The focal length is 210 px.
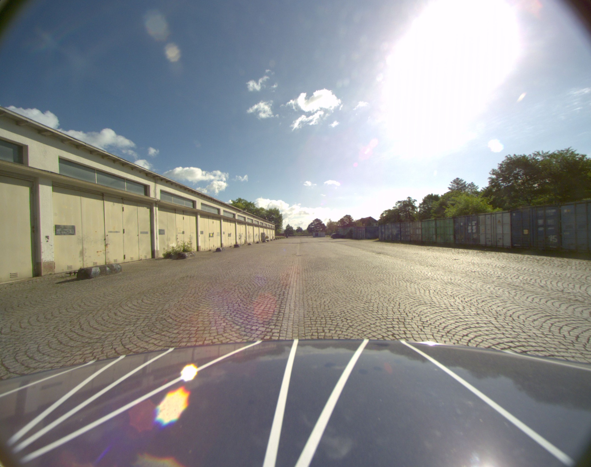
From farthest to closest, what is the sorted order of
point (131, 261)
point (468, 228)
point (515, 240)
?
point (468, 228), point (515, 240), point (131, 261)

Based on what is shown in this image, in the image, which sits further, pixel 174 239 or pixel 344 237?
pixel 344 237

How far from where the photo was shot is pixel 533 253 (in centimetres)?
1235

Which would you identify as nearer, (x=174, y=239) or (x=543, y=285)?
(x=543, y=285)

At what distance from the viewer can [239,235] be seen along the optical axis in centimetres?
3298

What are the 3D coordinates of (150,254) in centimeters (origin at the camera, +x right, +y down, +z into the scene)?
(-952, 123, 1352)

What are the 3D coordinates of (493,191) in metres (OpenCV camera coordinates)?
(37.22, -8.37, 39.23)

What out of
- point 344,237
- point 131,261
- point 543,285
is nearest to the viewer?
point 543,285

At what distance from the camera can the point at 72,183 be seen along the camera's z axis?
28.3 feet

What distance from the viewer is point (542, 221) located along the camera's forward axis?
39.6 feet

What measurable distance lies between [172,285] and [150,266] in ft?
19.5

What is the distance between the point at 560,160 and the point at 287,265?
40.8 m

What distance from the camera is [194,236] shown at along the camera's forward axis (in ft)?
62.8

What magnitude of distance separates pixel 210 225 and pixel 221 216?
2.82m

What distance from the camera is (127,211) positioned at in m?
11.9

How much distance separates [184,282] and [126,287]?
66.4 inches

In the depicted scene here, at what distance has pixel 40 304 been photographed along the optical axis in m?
5.16

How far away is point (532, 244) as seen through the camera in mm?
12571

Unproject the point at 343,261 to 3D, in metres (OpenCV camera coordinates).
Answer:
(2.76, 1.52, 12.36)

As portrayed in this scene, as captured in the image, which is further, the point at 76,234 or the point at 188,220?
the point at 188,220

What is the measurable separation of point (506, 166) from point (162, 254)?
50306 mm

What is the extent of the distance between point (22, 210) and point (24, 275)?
2.29 meters

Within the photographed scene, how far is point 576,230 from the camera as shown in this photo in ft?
34.7
